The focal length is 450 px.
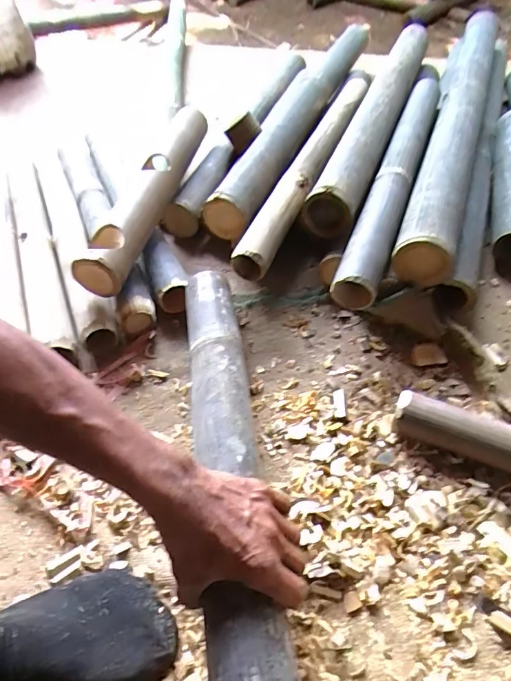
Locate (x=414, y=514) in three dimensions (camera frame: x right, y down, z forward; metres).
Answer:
(0.178, 0.195, 0.498)

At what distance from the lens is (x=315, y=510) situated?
20.13 inches

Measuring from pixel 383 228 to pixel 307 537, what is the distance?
1.403 feet

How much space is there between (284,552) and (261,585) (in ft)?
0.113

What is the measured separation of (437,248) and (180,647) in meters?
0.550

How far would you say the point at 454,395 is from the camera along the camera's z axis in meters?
0.587

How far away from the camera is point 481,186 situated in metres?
0.762

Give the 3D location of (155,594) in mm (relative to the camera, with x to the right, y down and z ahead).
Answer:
(-105, 267, 466)

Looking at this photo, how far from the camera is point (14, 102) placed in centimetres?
128.1

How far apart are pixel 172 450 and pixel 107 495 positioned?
210mm

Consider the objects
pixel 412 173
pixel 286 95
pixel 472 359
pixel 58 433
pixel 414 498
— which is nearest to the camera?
pixel 58 433

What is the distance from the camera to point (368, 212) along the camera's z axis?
66.7cm

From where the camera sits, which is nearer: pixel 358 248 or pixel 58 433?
pixel 58 433

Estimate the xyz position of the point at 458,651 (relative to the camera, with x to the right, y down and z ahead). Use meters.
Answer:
(0.194, 0.297, 0.425)

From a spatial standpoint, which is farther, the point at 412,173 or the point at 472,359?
the point at 412,173

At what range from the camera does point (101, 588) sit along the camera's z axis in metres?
0.461

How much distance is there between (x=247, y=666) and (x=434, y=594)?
226 millimetres

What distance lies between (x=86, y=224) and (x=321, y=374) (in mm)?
517

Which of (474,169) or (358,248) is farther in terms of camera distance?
(474,169)

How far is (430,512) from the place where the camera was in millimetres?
498

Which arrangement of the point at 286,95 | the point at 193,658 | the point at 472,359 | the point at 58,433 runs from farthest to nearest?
the point at 286,95 → the point at 472,359 → the point at 193,658 → the point at 58,433

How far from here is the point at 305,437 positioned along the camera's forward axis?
570 millimetres

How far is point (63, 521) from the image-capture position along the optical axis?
52.0 centimetres
